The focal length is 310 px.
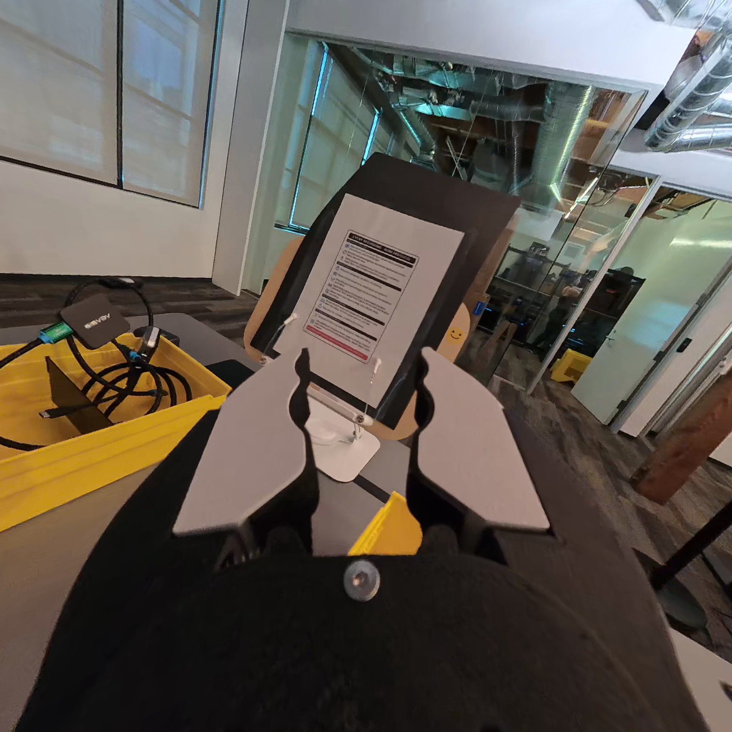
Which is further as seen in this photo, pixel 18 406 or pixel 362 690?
pixel 18 406

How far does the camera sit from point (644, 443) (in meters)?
3.468

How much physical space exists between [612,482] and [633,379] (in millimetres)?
1705

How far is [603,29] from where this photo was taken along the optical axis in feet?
6.212

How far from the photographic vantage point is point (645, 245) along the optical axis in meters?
3.978

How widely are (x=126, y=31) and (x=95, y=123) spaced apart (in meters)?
0.661

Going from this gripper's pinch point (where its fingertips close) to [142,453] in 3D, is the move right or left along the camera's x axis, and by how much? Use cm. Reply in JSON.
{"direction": "left", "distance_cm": 28.5}

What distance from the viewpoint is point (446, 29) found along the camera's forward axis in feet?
7.274

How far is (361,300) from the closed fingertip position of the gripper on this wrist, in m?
0.351

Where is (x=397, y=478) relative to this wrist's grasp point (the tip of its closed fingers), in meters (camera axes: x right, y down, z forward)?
(0.059, 0.217, 0.429)

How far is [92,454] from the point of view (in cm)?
33.6

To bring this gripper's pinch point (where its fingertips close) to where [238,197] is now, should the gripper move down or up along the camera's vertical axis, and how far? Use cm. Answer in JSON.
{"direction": "up", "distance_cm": 172.0}

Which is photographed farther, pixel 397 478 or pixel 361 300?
pixel 397 478

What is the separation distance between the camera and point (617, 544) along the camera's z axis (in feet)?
0.192

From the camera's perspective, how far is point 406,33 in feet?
7.618

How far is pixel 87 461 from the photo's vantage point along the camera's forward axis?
0.338 metres

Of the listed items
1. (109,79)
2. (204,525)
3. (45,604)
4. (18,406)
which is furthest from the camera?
(109,79)

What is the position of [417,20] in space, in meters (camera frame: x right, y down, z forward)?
(0.383, -2.559, 2.276)

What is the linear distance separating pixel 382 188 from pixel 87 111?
2.974 metres

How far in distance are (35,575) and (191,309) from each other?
2821mm

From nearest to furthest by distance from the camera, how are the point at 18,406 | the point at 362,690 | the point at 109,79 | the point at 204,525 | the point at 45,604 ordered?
the point at 362,690 < the point at 204,525 < the point at 45,604 < the point at 18,406 < the point at 109,79

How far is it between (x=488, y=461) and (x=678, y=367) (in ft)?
14.397

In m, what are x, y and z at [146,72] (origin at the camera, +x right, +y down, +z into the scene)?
(-1.674, -2.235, 2.339)

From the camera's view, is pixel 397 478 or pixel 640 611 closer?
pixel 640 611

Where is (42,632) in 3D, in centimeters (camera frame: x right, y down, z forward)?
(-27.5, 22.6, 26.1)

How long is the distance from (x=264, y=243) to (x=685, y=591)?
4.246 meters

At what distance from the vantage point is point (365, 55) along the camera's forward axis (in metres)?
3.189
